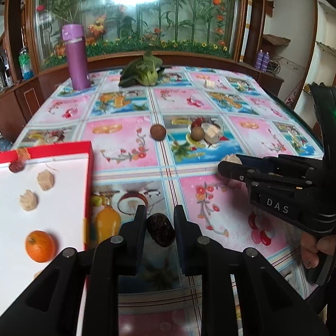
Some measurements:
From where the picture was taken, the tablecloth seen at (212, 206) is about 7 in away.
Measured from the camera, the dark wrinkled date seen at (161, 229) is 5 in away.
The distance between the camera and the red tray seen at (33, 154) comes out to 7 in.
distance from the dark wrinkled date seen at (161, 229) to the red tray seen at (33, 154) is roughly 8 in
